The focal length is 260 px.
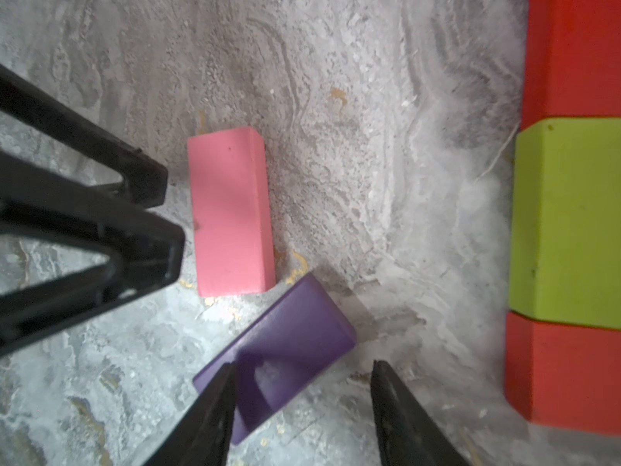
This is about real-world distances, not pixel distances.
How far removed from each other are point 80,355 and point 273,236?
11.1 centimetres

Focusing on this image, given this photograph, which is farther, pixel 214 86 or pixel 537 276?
pixel 214 86

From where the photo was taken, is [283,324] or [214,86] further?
[214,86]

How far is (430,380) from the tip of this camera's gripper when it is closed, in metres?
0.047

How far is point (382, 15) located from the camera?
0.345ft

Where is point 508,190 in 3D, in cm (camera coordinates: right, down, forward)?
(7.3, -1.5, 9.7)

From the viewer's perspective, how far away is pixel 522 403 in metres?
0.086

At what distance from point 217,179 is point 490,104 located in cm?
10.7

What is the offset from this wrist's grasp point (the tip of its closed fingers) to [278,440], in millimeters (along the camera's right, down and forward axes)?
(-13, 31, 14)

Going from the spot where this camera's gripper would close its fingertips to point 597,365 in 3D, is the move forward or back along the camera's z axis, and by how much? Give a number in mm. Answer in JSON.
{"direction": "back", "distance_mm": 17}

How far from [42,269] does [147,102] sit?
0.095 m

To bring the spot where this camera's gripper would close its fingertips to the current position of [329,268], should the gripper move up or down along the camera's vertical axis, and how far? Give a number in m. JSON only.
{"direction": "up", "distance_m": 0.036}

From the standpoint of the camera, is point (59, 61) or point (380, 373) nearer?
point (380, 373)

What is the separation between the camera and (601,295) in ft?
0.260

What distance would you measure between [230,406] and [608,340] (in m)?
0.112

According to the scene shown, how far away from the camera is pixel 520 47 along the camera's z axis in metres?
0.097

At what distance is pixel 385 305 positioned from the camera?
0.103 metres

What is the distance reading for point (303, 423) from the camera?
10.8cm

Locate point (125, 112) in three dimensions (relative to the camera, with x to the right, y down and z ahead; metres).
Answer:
(-0.089, -0.054, 0.124)

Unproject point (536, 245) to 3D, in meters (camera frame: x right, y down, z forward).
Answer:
(0.071, 0.004, 0.083)

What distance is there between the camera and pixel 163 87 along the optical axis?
120 millimetres

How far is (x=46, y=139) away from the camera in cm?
13.0

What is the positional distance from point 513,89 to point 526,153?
0.025 m

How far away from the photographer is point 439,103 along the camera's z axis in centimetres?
10.1
